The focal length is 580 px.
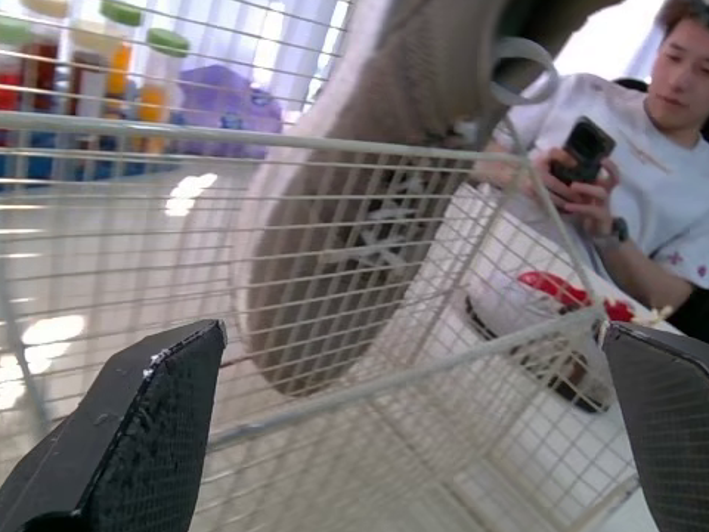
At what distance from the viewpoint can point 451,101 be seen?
9.00 inches

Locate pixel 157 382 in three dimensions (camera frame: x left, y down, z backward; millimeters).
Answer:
(25, 14, -72)

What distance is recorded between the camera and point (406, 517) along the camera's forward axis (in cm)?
31.8

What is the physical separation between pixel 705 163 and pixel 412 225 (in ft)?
3.431

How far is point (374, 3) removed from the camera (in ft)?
0.747

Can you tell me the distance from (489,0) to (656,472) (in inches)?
7.01

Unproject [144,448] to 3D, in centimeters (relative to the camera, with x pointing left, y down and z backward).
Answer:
(2.4, 2.1, -6.6)

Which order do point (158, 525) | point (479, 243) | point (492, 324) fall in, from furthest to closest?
1. point (492, 324)
2. point (479, 243)
3. point (158, 525)

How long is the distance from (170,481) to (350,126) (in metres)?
0.182

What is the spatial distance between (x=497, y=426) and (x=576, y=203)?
24.36 inches

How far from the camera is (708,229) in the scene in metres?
1.088

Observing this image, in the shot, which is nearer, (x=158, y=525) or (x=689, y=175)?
(x=158, y=525)

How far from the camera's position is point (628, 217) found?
1.096m

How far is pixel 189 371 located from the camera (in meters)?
0.084

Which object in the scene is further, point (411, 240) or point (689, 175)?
point (689, 175)

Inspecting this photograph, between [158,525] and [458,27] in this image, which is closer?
[158,525]

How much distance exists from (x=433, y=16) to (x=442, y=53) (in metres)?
0.013

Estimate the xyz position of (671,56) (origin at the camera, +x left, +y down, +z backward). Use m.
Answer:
(-0.528, -0.348, -0.975)

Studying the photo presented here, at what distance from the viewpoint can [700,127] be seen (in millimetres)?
1104

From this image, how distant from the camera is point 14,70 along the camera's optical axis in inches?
16.41

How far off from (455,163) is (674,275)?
0.977m

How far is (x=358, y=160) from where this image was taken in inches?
9.28

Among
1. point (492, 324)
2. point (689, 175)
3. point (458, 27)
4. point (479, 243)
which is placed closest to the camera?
point (458, 27)
